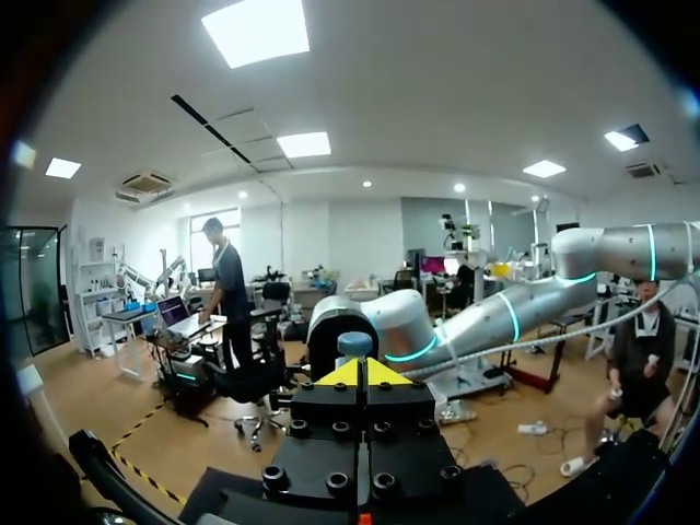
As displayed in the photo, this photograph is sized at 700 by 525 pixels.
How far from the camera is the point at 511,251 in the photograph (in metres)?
4.621

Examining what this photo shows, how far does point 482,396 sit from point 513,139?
9.569 ft

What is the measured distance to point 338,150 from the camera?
9.045 feet

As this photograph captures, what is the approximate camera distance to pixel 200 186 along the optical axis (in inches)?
119.01

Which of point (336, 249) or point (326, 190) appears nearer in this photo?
point (326, 190)

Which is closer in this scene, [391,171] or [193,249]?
[391,171]

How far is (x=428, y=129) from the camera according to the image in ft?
7.248

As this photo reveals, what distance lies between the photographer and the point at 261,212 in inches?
183.38

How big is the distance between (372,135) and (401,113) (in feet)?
1.813

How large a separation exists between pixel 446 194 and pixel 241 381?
4.973m

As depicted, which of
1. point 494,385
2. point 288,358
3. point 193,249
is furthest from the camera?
point 193,249

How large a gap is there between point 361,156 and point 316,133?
0.974m

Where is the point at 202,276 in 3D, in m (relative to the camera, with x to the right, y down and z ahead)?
(-3.818, 0.054, 4.668)

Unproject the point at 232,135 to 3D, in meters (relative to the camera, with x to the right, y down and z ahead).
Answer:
(-1.392, -1.502, 1.894)

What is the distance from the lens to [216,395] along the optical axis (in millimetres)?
1698

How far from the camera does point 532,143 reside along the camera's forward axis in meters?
2.042

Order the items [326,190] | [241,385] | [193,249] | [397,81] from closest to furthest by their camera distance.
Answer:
[241,385] < [397,81] < [326,190] < [193,249]

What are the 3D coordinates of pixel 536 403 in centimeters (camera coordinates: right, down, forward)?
(148.8, 109.8, 131.9)

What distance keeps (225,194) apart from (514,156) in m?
4.848

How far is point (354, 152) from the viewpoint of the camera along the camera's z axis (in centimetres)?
287.0

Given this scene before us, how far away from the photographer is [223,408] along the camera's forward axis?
1523 millimetres

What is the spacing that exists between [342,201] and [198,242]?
12.354 ft

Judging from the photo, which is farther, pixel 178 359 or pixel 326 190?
pixel 326 190
